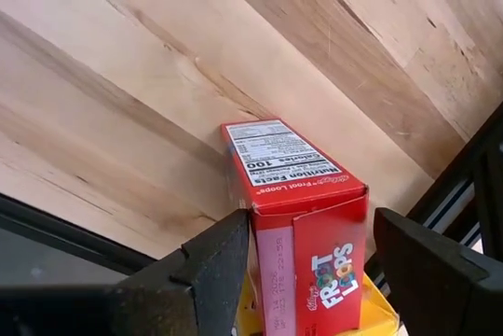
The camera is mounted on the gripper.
Input: Which way is the yellow box at pixel (x=379, y=320) from the fingertips, left or right, and how far?
Options: left 3.1 centimeters | right 3.1 centimeters
Output: right 3.1 centimeters
Input: How should the TCP move vertically in its camera image, up or down, to point straight at the yellow box at pixel (x=379, y=320)?
Options: up | down
Output: down
Input: How long is a straight line from the fingertips to the red box at pixel (x=305, y=196)?
Options: 2.5 centimeters | 9.1 centimeters | 1.3 centimeters | 4.8 centimeters
Output: 1.3 centimeters
